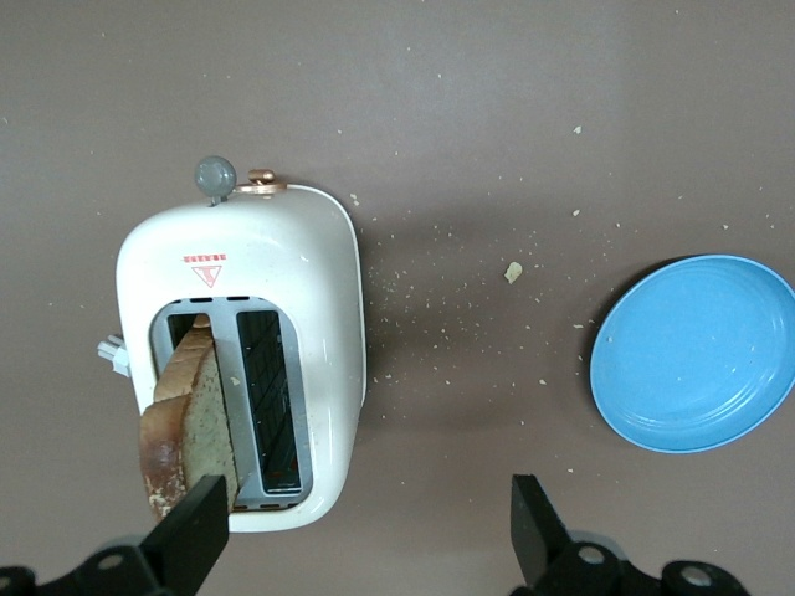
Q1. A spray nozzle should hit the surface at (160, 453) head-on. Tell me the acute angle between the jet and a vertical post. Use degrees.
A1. About 25 degrees

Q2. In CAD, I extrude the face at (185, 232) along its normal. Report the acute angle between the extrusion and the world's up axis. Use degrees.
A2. About 24 degrees

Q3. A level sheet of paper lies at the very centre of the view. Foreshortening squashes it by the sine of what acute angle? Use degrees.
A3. About 74 degrees

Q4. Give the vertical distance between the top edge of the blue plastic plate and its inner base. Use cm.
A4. About 1.7 cm

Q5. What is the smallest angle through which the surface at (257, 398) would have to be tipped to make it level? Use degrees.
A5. About 86 degrees

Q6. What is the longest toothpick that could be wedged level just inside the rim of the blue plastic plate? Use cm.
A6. About 19.1 cm

